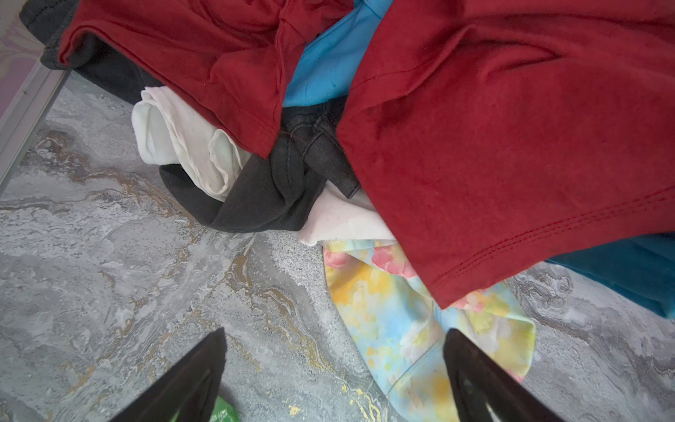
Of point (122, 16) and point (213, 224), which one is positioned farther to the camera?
point (122, 16)

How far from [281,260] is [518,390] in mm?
193

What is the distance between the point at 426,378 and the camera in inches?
8.40

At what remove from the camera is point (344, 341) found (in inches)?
8.92

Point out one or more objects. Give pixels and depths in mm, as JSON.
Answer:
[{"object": "floral cloth", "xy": [420, 329], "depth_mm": 217}, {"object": "white cloth", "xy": [183, 146], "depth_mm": 165}, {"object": "dark grey cloth", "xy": [263, 197], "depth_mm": 193}]

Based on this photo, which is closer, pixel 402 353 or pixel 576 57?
pixel 576 57

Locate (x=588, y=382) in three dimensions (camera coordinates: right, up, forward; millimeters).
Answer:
(307, -199, 286)

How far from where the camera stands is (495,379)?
68 millimetres

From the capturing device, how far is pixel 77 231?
194 millimetres

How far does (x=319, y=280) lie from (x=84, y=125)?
0.249 meters

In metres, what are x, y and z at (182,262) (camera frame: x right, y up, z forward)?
(-0.134, -0.045, 0.208)

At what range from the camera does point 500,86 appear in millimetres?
144

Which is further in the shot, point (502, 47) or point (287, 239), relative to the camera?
point (287, 239)

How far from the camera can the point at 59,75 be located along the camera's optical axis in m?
0.214

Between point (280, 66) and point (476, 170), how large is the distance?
6.39 inches

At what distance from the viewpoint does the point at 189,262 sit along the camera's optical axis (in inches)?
8.25

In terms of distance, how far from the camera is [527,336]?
0.616 ft

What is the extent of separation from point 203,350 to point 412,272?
0.162 metres
